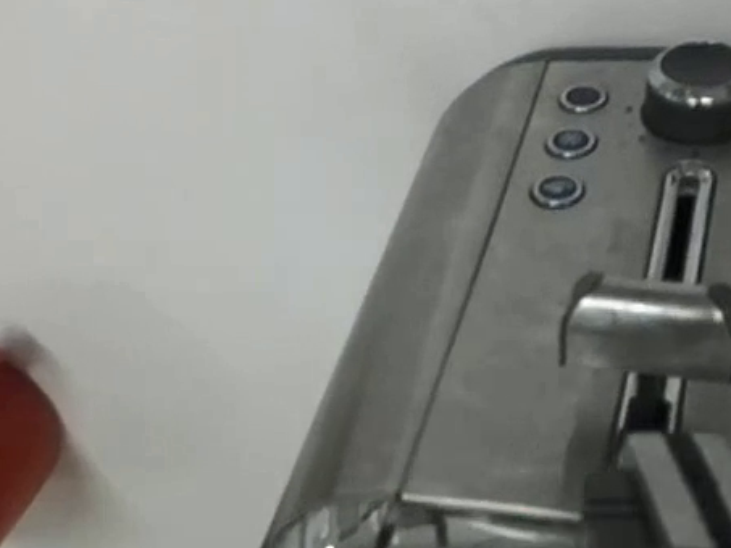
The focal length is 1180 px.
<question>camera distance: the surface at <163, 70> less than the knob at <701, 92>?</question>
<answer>Nope</answer>
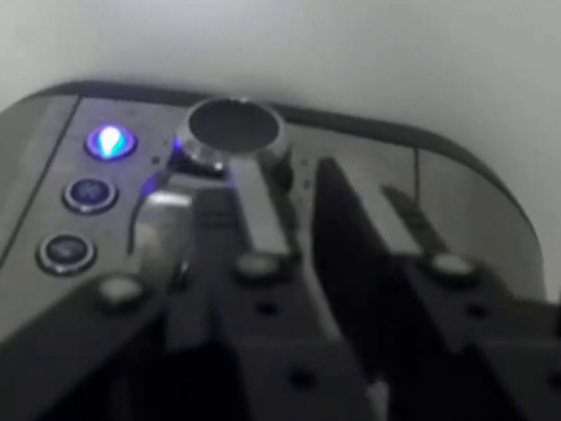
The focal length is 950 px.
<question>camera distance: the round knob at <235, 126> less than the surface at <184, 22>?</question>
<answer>Yep</answer>
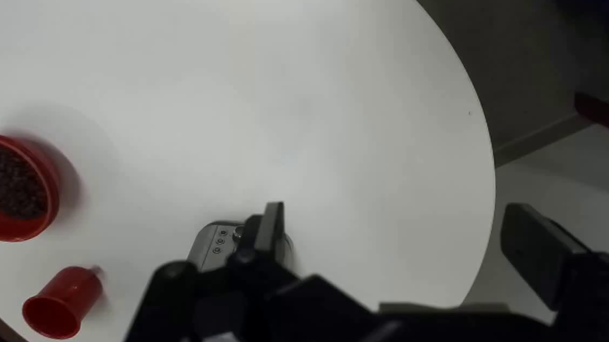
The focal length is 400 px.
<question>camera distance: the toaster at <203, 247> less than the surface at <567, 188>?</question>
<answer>Yep</answer>
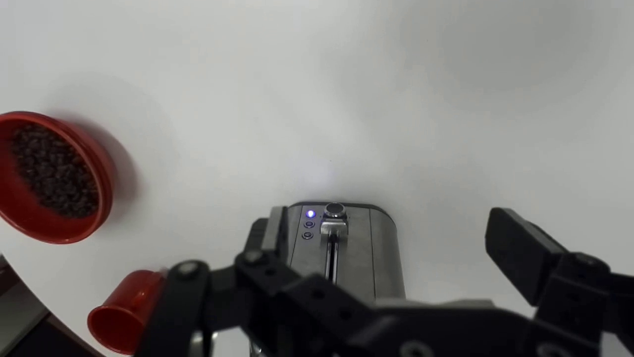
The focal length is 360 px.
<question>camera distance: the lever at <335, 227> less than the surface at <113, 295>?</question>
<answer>Yep</answer>
